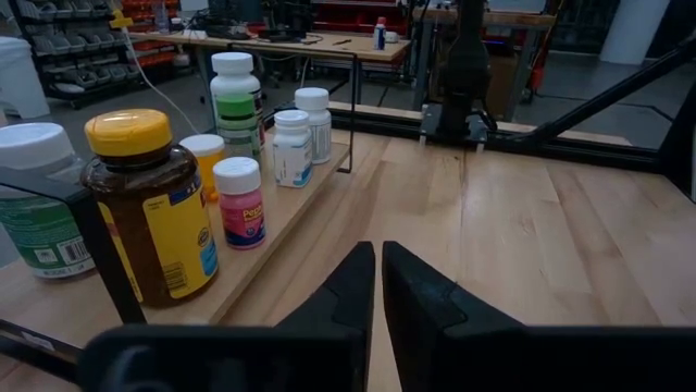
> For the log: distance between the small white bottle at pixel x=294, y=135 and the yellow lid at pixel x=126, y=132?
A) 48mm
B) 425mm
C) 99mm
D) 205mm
D) 205mm
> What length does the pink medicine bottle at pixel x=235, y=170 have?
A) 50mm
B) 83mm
B) 83mm
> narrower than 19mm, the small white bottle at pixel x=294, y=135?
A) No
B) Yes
A) No
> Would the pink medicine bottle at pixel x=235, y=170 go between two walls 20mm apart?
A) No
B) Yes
A) No
